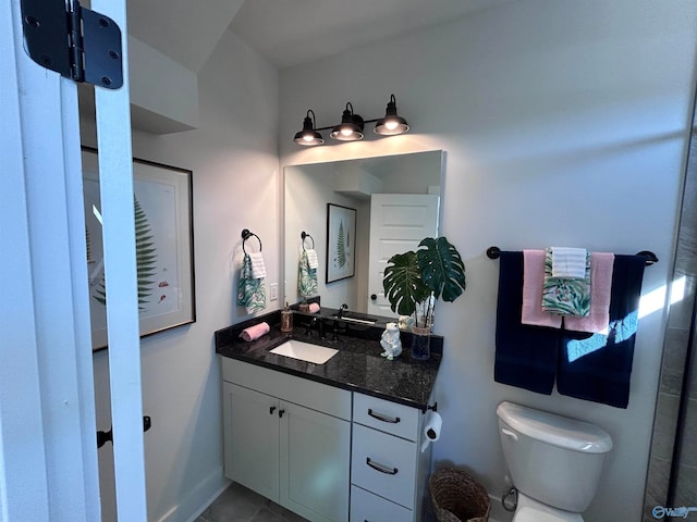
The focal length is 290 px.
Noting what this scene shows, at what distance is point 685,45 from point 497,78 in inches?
27.2

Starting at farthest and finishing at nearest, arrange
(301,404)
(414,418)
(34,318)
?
(301,404) > (414,418) > (34,318)

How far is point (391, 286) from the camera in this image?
1.62m

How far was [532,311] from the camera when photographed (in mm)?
1377

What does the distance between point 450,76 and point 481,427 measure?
6.28ft

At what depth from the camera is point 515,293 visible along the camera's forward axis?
57.0 inches

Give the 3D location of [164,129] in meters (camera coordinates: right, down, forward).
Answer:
(-0.76, -0.55, 1.22)

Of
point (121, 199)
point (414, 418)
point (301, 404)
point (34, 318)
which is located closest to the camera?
point (34, 318)

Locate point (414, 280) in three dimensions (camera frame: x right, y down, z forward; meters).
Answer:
(0.35, 0.10, 1.56)

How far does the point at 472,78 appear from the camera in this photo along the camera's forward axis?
4.99 ft

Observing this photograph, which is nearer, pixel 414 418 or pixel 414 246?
pixel 414 418

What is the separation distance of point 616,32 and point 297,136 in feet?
5.30

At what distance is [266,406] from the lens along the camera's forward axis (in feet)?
5.19

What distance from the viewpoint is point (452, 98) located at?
1.57m

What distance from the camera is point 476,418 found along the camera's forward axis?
161cm

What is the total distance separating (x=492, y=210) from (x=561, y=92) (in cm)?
60

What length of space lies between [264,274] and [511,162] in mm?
1500

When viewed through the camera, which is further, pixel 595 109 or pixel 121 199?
pixel 595 109

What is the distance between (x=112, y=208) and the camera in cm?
42

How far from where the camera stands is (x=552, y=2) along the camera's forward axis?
135cm

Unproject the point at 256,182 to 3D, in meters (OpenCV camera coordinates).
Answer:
(-0.59, -0.51, 1.88)

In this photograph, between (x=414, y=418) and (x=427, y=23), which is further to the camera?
(x=427, y=23)

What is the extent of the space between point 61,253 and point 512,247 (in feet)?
5.43
